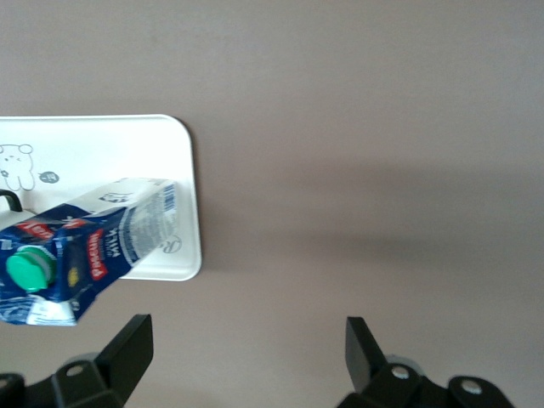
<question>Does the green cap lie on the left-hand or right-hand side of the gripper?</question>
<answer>left</answer>
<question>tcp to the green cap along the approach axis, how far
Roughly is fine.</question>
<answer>7 centimetres</answer>
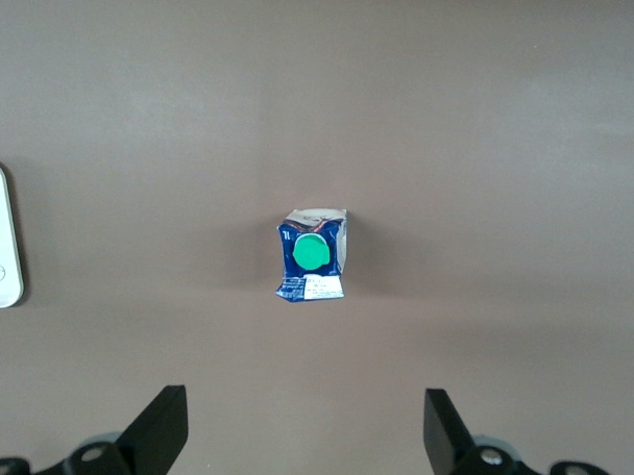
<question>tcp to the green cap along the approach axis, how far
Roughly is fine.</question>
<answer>23 centimetres</answer>
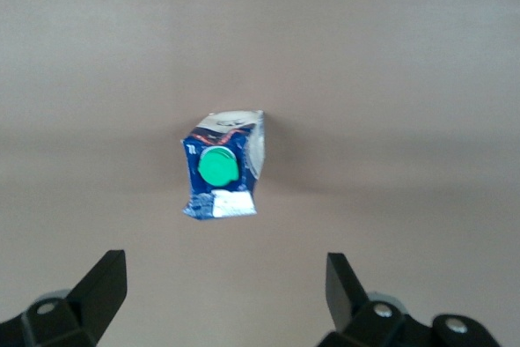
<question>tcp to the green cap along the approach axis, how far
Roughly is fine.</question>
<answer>14 centimetres</answer>
